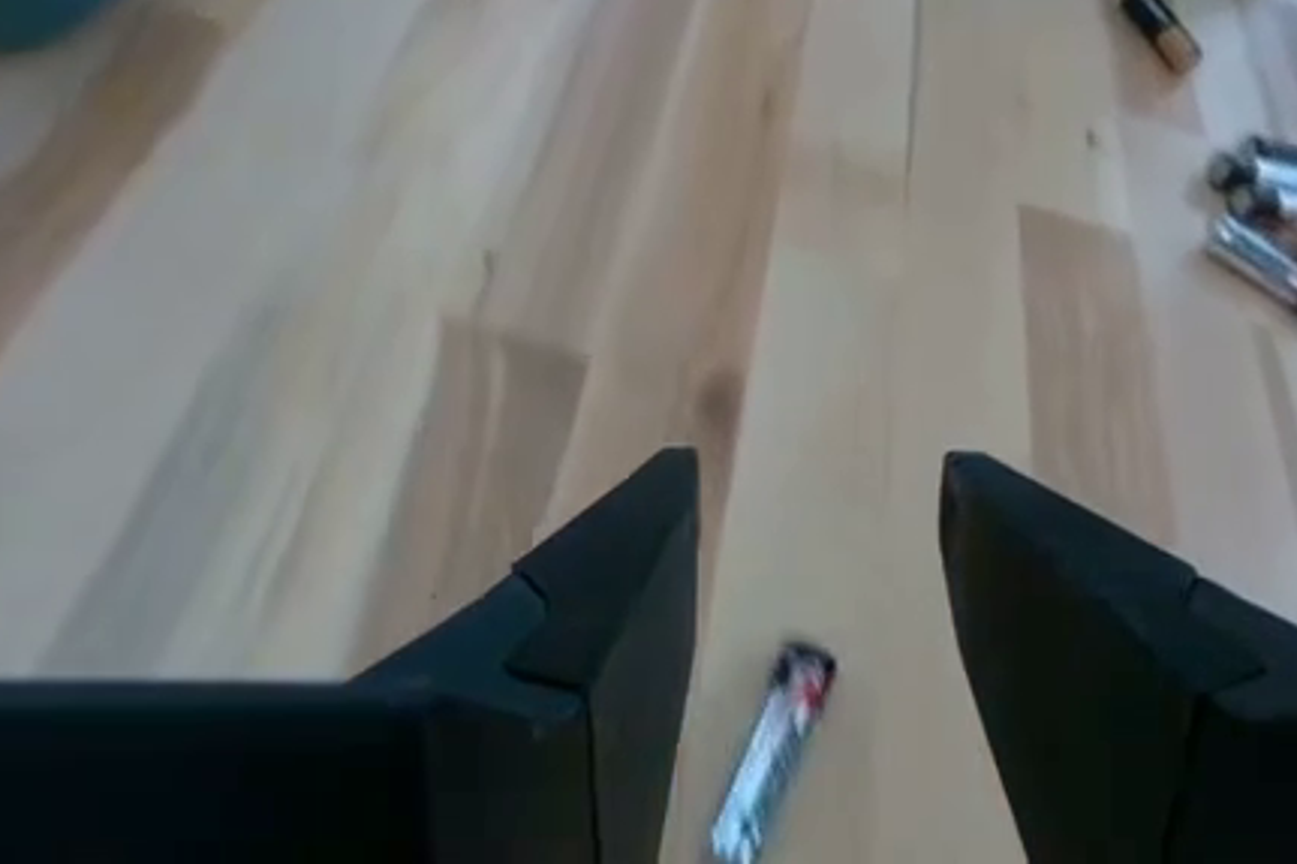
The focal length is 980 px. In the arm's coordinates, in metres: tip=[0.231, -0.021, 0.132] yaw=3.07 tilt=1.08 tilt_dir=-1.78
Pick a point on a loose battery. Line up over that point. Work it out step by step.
Loose battery: pixel (771, 721)
Going straight down, the gripper lands at: (631, 818)
Offset right in the picture ≈ 0.030 m
Offset up in the picture ≈ 0.020 m
Picture right, in the arm's axes = (cos(yaw), sin(yaw)) = (cos(3.07), sin(3.07)) = (-0.997, 0.072)
Picture up, in the arm's axes = (-sin(yaw), cos(yaw)) = (-0.072, -0.997)
Move = offset right × picture right + offset up × picture up = 0.030 × (-0.997, 0.072) + 0.020 × (-0.072, -0.997) = (-0.031, -0.018) m
Goal = tip + move = (0.231, -0.021) + (-0.031, -0.018) = (0.200, -0.039) m
Length of the move = √((-0.031)² + (-0.018)²) = 0.036 m
Lined up before moving (within 0.02 m)? 0.036 ≥ 0.02, so no
